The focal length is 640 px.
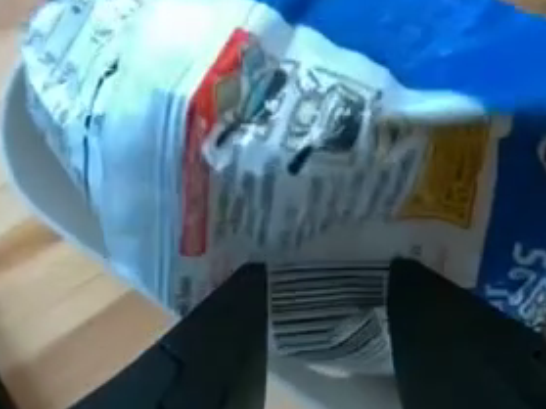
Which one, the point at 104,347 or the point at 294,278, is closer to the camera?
the point at 294,278

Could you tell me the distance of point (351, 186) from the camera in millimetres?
85

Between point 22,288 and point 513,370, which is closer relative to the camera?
point 513,370

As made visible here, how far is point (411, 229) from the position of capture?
0.095 metres

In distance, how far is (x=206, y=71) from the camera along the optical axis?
82 mm

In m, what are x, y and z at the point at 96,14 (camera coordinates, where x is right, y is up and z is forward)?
(-0.028, 0.030, 0.097)

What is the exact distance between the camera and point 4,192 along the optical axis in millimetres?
237

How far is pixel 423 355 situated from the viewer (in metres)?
0.087

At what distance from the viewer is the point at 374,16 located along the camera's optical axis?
7.8 cm

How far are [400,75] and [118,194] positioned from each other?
4.6 centimetres

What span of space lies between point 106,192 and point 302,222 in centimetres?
3.0

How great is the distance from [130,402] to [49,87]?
0.057 metres

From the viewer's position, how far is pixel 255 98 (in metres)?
0.081

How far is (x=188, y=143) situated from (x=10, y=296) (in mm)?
181

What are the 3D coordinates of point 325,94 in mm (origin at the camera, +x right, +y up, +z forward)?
(6, 14, 78)

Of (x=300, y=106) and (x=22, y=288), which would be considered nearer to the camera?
(x=300, y=106)

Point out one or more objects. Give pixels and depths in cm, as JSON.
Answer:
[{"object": "blue-and-white crinkled snack packet", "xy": [345, 112], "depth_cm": 7.7}]

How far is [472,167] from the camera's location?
0.295ft
